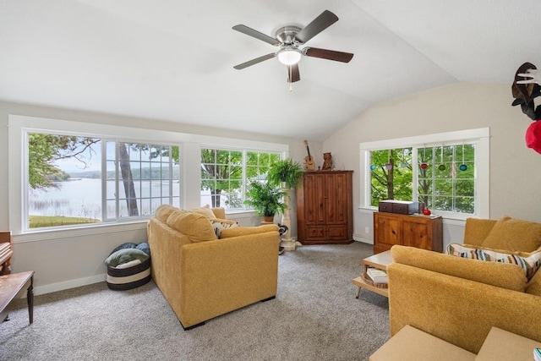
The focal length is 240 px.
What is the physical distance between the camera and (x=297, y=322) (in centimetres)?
219

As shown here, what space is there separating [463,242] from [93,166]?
4.94 m

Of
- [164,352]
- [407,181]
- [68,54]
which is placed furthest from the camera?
[407,181]

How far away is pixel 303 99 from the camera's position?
379cm

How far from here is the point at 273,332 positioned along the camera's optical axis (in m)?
2.04

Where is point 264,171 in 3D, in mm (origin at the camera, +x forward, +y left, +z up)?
(4887, 127, 186)

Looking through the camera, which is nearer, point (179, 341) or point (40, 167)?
point (179, 341)

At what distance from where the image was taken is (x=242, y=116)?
3900mm

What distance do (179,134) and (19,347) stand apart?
277 cm

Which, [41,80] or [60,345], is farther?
[41,80]

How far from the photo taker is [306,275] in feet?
10.7

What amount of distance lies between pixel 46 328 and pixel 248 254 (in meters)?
1.85

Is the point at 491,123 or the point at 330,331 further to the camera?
the point at 491,123

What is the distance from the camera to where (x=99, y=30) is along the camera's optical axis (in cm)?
207

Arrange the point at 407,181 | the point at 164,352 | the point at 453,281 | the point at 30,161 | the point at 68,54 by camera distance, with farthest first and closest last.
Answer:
the point at 407,181, the point at 30,161, the point at 68,54, the point at 164,352, the point at 453,281

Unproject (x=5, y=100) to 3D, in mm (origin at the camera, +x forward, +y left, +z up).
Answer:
(2596, 2820, 855)

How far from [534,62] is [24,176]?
17.4 ft

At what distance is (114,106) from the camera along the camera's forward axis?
304 cm

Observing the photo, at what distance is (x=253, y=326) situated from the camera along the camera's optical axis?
2.12 meters

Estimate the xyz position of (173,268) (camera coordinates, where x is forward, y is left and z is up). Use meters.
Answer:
(2.23, 0.89, -0.81)

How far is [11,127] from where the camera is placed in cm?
262

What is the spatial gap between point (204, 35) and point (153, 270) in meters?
2.69

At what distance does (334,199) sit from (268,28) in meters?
3.31
